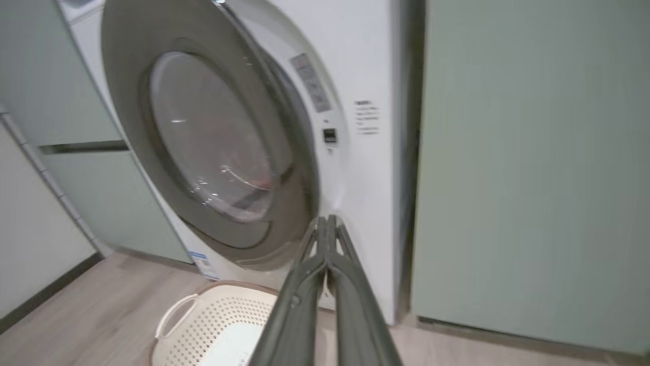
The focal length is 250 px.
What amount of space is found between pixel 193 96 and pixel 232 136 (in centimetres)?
9.9

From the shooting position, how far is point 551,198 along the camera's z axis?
31.6cm

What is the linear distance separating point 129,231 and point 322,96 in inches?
34.27

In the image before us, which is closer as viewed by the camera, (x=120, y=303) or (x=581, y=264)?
(x=581, y=264)

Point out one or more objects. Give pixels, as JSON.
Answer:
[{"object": "dark skirting", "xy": [32, 302]}]

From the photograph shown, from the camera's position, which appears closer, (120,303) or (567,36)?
(567,36)

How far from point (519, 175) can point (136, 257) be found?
1.304 metres

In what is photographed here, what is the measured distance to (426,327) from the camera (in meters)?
0.589

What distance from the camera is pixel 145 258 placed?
1014 millimetres

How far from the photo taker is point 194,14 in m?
0.326

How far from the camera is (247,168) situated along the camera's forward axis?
0.506m

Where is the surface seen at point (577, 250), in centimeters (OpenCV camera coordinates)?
(36.5, 9.5, 34.0)

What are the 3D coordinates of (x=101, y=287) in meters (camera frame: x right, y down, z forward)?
(-0.842, 0.390, 0.910)

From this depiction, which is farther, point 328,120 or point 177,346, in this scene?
point 177,346

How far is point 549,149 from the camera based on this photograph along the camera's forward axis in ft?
0.947

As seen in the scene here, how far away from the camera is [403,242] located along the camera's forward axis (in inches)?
18.49

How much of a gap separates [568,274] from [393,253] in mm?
264

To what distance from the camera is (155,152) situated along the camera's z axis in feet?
1.700
